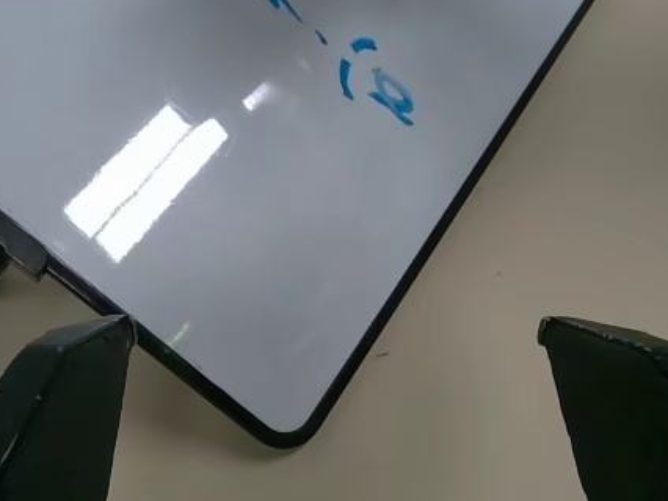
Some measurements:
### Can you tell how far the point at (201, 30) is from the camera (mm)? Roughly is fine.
The camera is 198 millimeters from the point at (201, 30).

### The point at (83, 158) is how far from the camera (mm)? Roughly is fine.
About 172 millimeters.

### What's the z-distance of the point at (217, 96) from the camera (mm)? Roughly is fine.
Roughly 194 millimeters from the viewpoint.

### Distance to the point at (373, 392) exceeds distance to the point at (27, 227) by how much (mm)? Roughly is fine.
I'd say 35 millimeters.

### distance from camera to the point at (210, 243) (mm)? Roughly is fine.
About 182 millimeters.

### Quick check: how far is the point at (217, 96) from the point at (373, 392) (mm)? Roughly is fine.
Straight line: 106 millimeters.

